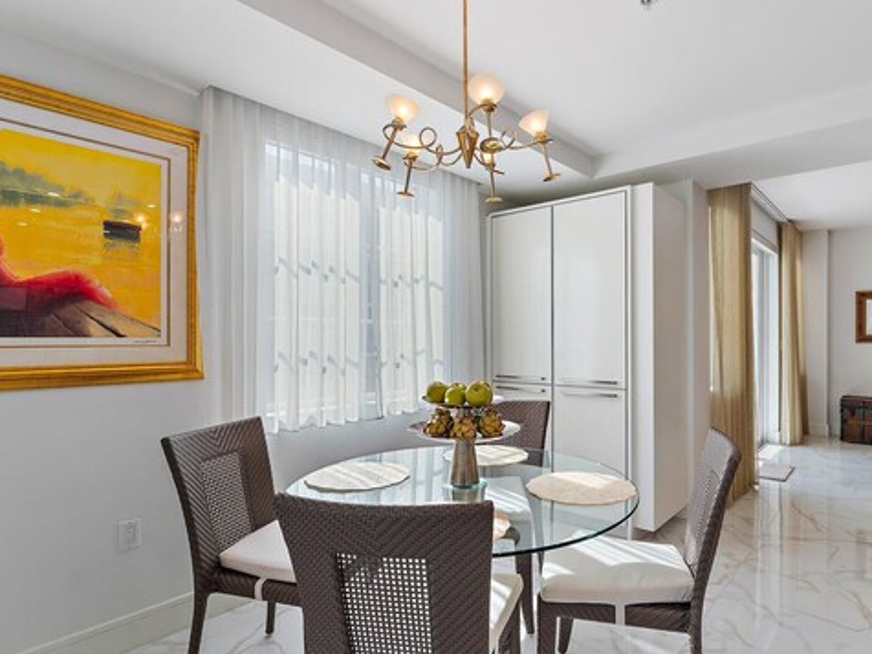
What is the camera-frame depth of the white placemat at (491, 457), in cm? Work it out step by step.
Edges: (443, 455), (528, 455)
Actual span across the line of sight ≈ 37.0 cm
Span in the image = 528 - 443 = 85 px
Focal length ≈ 540 px
Distance from the camera = focal length · actual span / span in the image = 540 · 37.0 / 85 = 235.1 cm
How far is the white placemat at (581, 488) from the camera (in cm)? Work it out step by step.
Edges: (526, 488), (636, 488)
Actual span across the line of sight ≈ 38.7 cm
Span in the image = 636 - 526 = 110 px
Distance from the camera = focal length · actual span / span in the image = 540 · 38.7 / 110 = 190.0 cm
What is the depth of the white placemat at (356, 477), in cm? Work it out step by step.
Edges: (303, 480), (409, 473)
Actual span across the line of sight ≈ 40.0 cm
Span in the image = √((409 - 303)² + (480 - 473)²) = 106 px
Distance from the camera = focal length · actual span / span in the image = 540 · 40.0 / 106 = 203.8 cm
